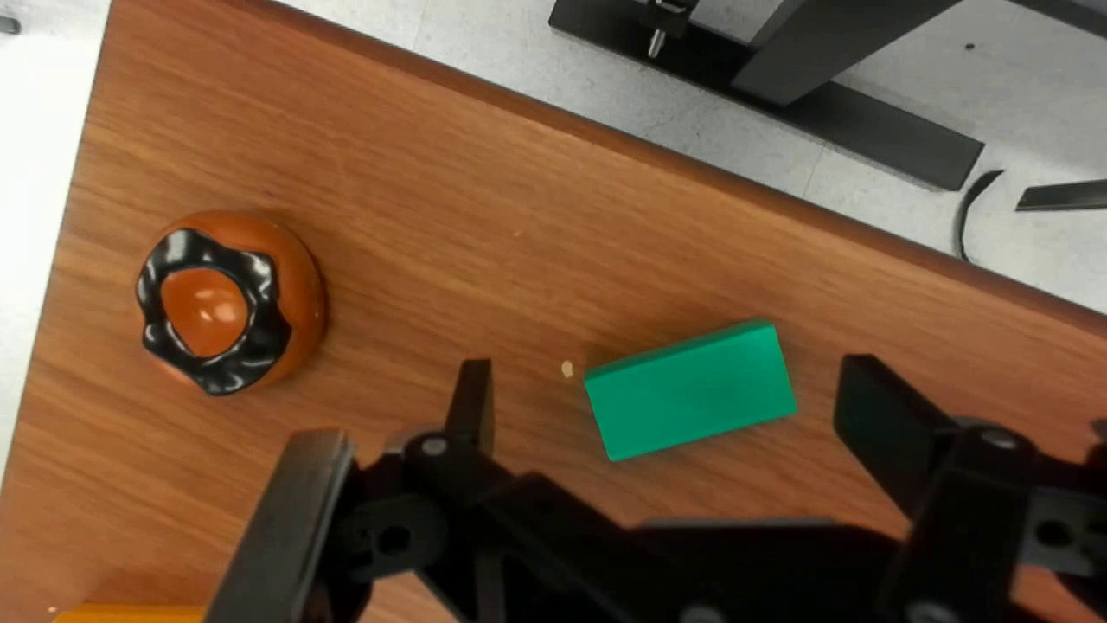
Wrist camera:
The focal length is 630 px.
The actual length of the block is close to 6.0 cm.
The real width of the block is roughly 3.0 cm.
